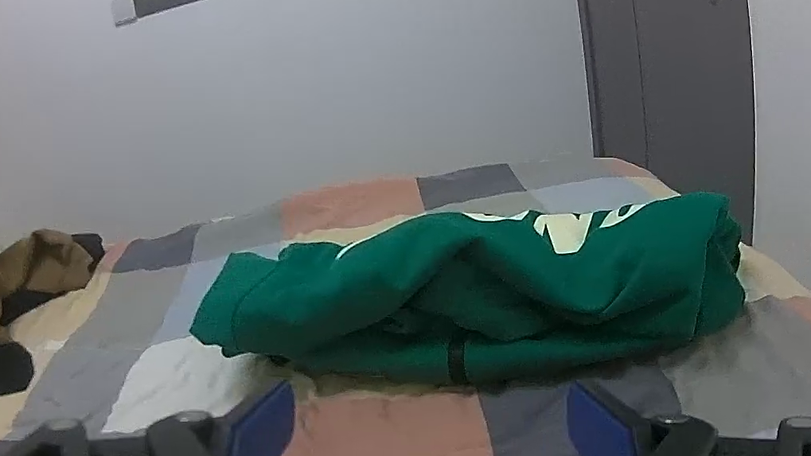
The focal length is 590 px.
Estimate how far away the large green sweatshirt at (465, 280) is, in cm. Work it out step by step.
Actual span: about 13.3 cm
Endpoints: (460, 213), (473, 382)
Span in pixels = sqrt((473 - 460)^2 + (382 - 213)^2) = 169 px
Depth = focal length * actual span / span in pixels = 590 * 13.3 / 169 = 46.4 cm
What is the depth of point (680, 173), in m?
1.590
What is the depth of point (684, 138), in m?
1.527
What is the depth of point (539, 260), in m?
0.434
